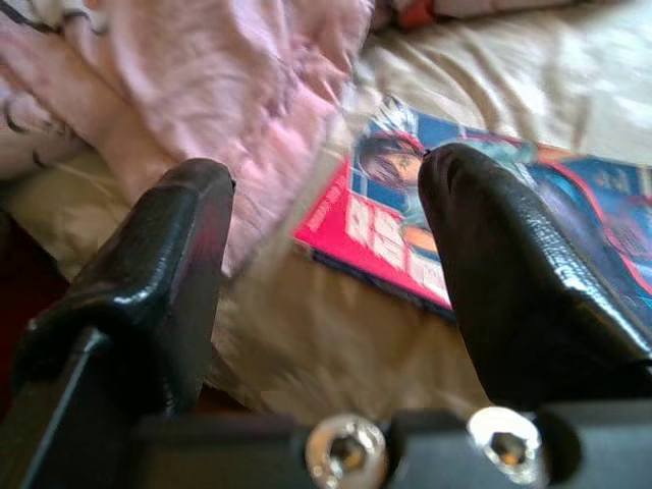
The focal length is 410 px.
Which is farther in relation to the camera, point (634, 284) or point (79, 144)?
point (79, 144)

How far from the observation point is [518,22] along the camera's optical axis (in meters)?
0.404

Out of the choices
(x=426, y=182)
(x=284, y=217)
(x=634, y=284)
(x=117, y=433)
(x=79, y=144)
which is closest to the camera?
(x=117, y=433)

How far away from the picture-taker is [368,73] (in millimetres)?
372

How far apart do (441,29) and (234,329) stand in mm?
350

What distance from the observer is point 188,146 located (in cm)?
28.4

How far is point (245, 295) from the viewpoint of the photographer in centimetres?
27.7

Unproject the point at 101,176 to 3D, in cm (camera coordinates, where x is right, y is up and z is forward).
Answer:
(-17.9, 5.3, 32.7)

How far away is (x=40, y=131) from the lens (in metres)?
0.328

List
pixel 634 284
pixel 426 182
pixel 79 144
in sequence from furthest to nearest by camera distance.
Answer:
pixel 79 144 > pixel 634 284 > pixel 426 182

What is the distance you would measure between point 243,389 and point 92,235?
0.570ft

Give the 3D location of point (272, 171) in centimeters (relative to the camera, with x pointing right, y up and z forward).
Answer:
(-3.6, 5.1, 29.4)

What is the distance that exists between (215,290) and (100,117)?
0.305m

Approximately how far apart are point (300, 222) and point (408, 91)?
173 mm

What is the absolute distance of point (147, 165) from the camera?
29.3 centimetres

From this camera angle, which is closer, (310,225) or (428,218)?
(428,218)

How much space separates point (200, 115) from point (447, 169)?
0.817 feet

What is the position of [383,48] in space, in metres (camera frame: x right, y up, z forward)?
(0.059, 0.187, 0.391)

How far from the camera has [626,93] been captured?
13.20 inches

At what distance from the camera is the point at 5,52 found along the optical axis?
35.1cm

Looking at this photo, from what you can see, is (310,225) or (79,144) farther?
(79,144)

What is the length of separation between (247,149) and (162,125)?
0.061 metres

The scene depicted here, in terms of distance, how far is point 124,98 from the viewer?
30.9 centimetres
